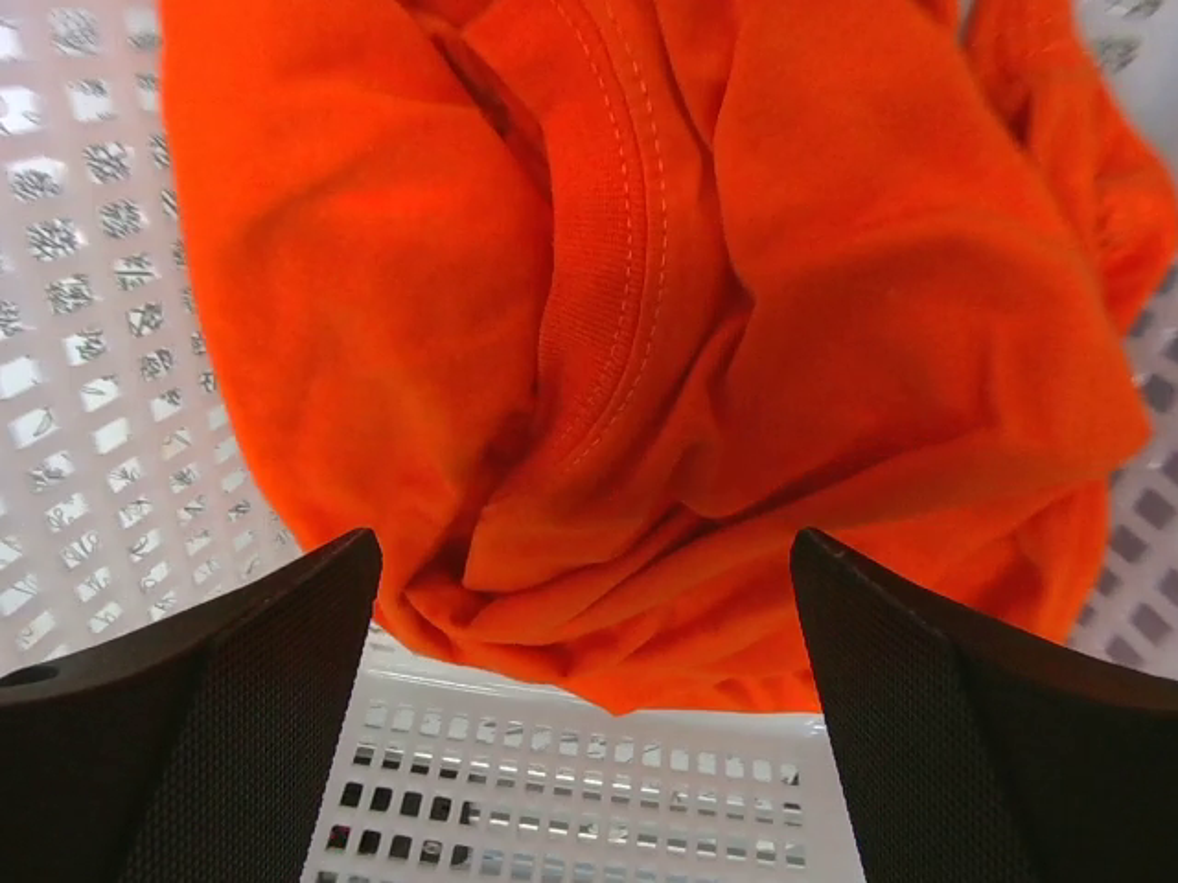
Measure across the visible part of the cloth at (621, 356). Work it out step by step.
Real span: about 18.5 cm
Endpoints: (212, 356), (1123, 356)
Apparent span = 1123 - 212 = 911 px
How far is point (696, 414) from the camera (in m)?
0.14
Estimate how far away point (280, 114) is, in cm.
12.5
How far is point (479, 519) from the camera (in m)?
0.17
